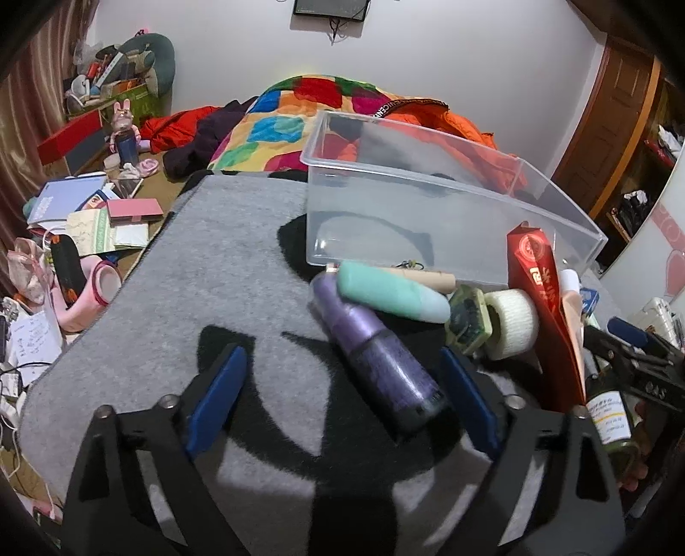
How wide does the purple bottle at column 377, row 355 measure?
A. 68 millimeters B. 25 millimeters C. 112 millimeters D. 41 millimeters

B.

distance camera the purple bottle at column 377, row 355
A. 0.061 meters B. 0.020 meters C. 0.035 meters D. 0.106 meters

D.

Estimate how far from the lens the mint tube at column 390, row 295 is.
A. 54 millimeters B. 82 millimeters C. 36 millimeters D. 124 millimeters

D.

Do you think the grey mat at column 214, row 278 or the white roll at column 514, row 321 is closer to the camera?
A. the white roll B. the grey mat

A.

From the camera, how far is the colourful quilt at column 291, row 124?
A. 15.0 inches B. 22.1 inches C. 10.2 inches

B.

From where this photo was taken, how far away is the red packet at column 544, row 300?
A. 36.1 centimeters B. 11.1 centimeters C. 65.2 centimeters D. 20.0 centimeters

B.

